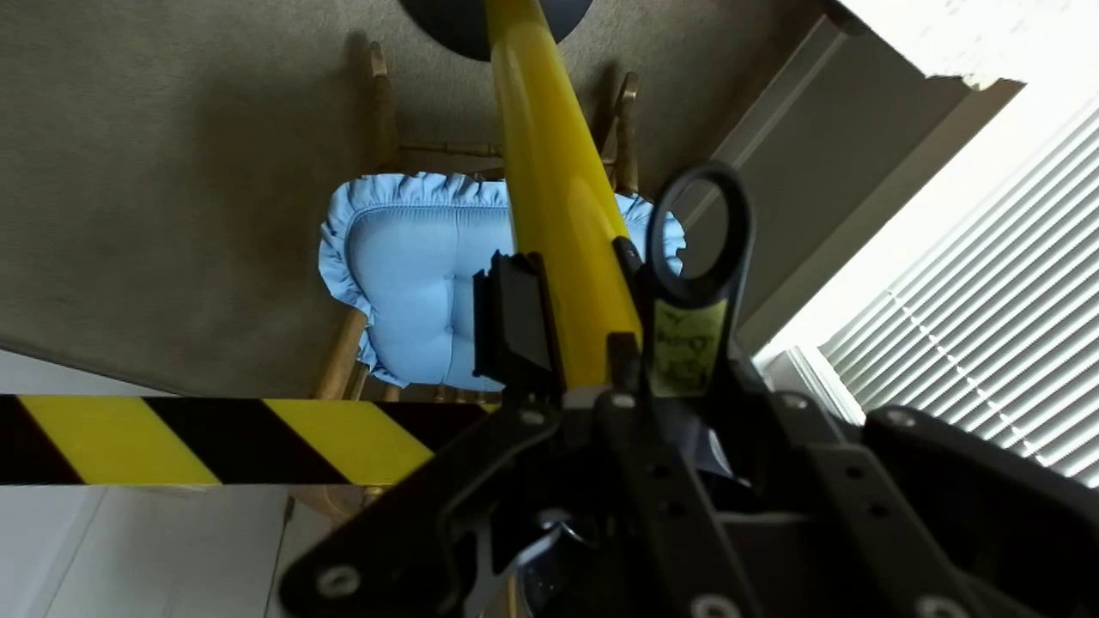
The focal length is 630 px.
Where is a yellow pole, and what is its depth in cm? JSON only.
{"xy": [567, 220], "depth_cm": 30.2}
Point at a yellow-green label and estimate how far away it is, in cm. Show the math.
Pixel: (684, 327)
Opposite edges: (654, 346), (717, 350)
Apparent size = √((717 - 654)² + (350 - 346)²) = 63 px
Actual size ≈ 1.5 cm
Distance = focal length × actual size / apparent size = 630 × 1.5 / 63 = 15.0 cm
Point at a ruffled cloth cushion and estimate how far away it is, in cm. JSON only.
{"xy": [417, 228], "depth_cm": 81.4}
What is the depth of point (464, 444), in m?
0.112
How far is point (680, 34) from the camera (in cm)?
115.6
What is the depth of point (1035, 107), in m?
0.775
